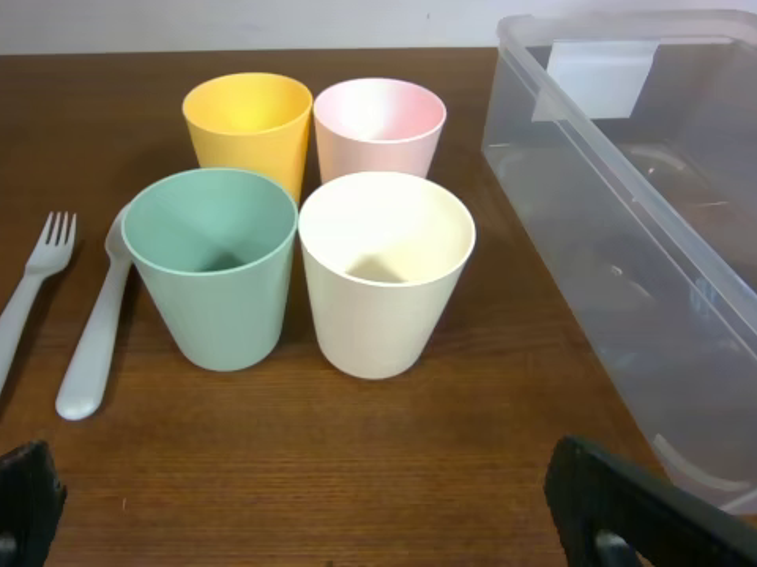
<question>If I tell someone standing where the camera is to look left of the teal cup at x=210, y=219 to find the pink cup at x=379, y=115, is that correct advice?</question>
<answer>No</answer>
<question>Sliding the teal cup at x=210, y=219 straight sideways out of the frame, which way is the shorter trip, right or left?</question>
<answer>Left</answer>
